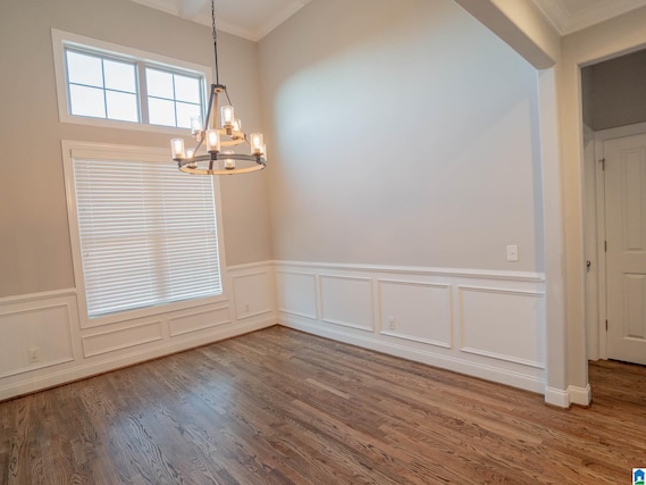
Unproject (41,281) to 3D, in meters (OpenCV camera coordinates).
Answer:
(-2.74, 0.37, 3.38)

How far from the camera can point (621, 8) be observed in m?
2.33

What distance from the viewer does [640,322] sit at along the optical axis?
3.36 meters

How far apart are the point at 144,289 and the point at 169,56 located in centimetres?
279

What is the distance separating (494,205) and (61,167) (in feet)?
13.4

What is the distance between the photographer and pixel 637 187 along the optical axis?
3276mm

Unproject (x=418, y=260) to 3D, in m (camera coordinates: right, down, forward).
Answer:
(0.94, 0.18, 3.53)

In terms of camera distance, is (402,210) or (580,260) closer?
(580,260)

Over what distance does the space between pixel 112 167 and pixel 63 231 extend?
0.83 m

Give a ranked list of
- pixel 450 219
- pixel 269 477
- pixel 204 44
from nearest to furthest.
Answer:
1. pixel 269 477
2. pixel 450 219
3. pixel 204 44

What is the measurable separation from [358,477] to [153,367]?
8.99ft

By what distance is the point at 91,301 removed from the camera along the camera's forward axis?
3700 mm

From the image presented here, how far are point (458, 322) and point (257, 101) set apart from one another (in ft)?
12.9

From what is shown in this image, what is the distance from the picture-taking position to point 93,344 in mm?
3702

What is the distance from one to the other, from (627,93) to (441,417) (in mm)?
3248

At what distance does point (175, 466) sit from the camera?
2.20 m

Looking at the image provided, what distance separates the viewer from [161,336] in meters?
4.19

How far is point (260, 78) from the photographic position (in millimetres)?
5084

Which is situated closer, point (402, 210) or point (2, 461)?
point (2, 461)

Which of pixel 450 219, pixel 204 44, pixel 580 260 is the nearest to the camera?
pixel 580 260

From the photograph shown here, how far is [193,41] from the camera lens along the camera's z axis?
442cm

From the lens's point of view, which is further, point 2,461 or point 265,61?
point 265,61

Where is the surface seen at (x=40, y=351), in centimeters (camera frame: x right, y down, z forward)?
(-275, 106, 338)
